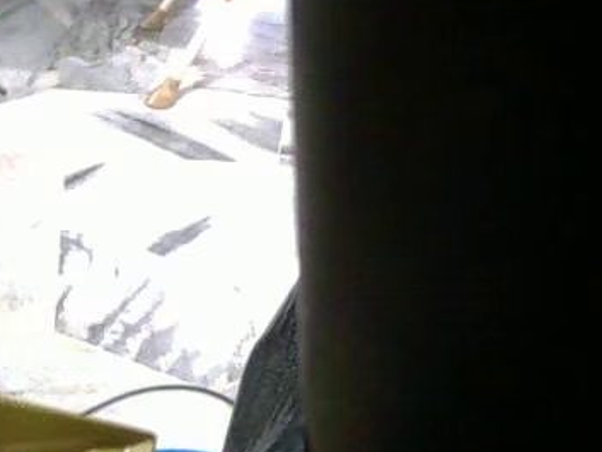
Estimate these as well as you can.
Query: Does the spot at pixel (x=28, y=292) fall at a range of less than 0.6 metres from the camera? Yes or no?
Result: no
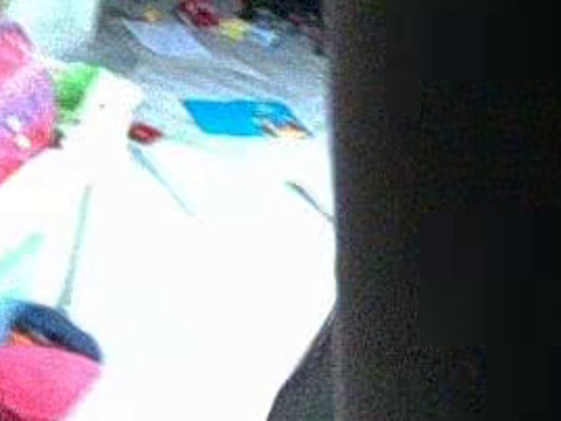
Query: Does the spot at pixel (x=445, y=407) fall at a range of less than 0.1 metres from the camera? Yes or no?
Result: yes
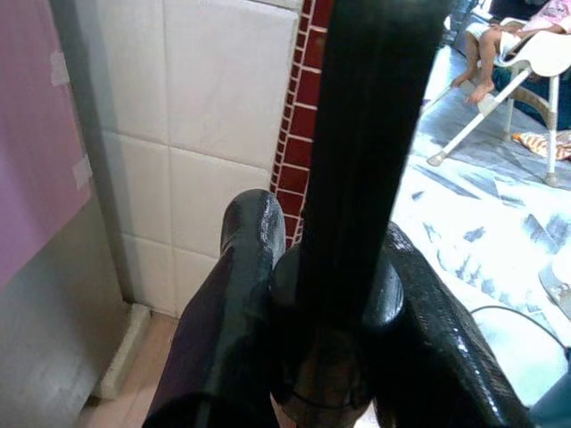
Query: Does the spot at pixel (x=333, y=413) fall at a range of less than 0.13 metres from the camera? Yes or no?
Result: yes
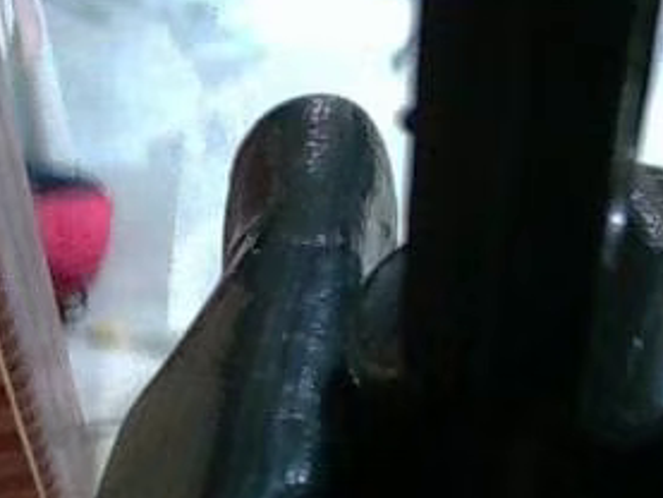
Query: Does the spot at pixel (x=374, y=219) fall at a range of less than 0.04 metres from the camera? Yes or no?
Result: no
